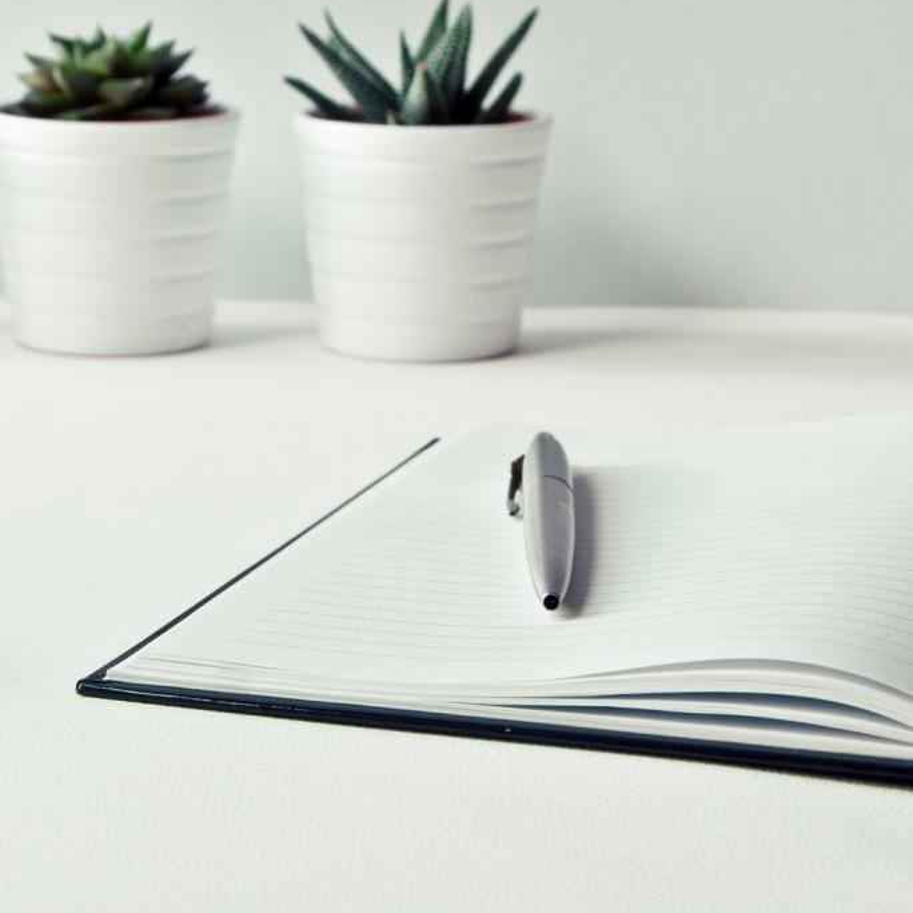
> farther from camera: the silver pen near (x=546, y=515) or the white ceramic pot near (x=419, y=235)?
The white ceramic pot lies farther out.
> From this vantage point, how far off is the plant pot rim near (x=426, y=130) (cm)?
About 98.4cm.
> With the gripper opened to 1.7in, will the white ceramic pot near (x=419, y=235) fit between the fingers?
No
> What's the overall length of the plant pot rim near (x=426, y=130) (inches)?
3.8in.
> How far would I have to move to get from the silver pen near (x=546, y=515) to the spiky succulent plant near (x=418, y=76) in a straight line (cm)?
~30.3cm
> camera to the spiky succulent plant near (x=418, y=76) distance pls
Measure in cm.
About 99.3cm from the camera.
